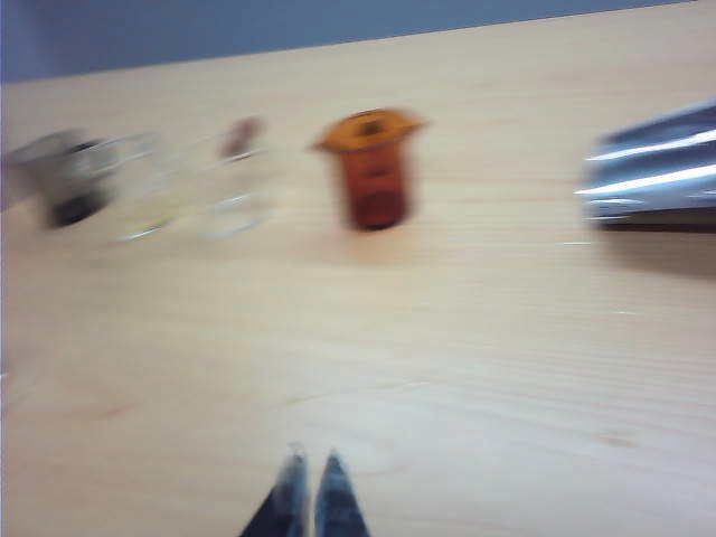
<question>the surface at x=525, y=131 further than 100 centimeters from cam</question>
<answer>no</answer>
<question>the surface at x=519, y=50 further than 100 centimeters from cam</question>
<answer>no</answer>
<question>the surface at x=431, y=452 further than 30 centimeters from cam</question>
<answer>no</answer>
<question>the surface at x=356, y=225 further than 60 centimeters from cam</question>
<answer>no</answer>
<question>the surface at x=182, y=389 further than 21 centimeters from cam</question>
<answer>yes</answer>
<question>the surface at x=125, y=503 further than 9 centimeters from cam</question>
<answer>yes</answer>
